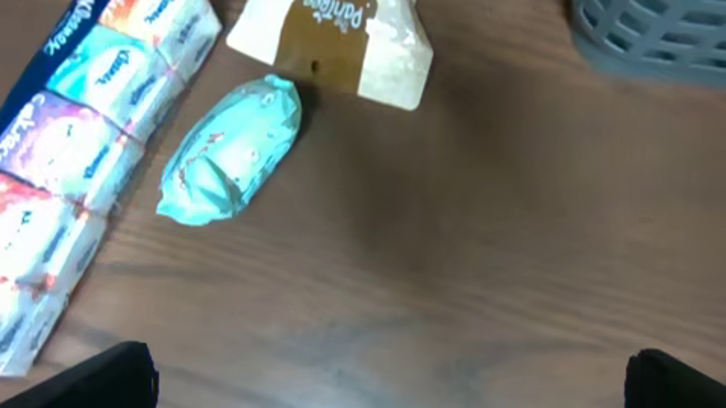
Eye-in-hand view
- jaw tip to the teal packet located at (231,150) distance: 24 cm
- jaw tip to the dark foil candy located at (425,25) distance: no dark foil candy in view
